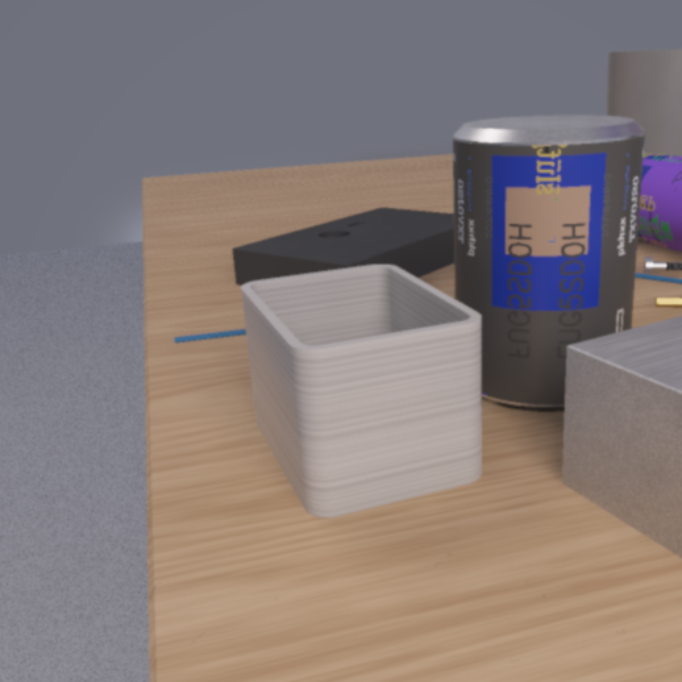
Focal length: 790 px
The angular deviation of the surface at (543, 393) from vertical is 0°.
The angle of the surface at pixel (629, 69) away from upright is 1°.
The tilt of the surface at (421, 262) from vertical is 0°.
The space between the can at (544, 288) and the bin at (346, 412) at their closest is 2.4 cm.
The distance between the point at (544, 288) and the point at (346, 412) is 9.9 cm.
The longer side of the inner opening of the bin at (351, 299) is 8.0 cm.
